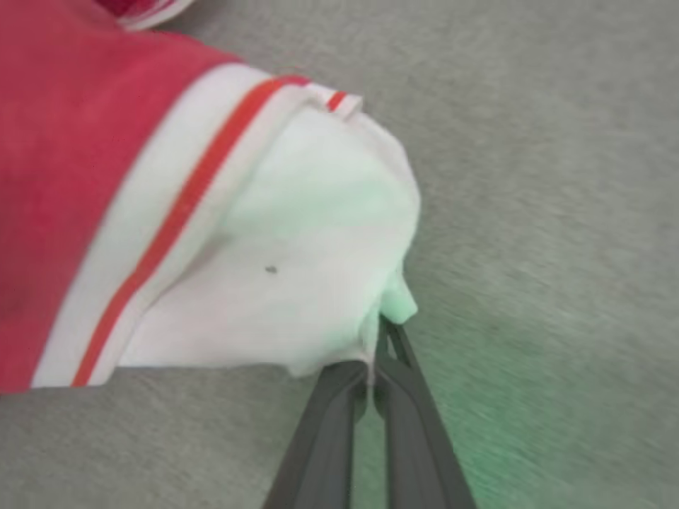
Range to point x=468, y=234?
[1] 8 centimetres
[2] 11 centimetres
[3] 5 centimetres
[4] 3 centimetres
2
camera to point x=505, y=455 distance pls
[1] 11 centimetres
[2] 23 centimetres
1
If I'm looking through this camera, how far away is point x=196, y=22?
[1] 8 centimetres
[2] 13 centimetres
2
depth of point x=549, y=34
[1] 25 centimetres
[2] 13 centimetres
2
Depth of point x=403, y=97 from the viewer?
[1] 18 centimetres
[2] 26 centimetres
[3] 38 centimetres
[4] 12 centimetres
4
depth from camera for point x=516, y=247
[1] 6 centimetres
[2] 11 centimetres
2
What is the depth value of point x=310, y=73?
[1] 25 centimetres
[2] 12 centimetres
[3] 49 centimetres
2
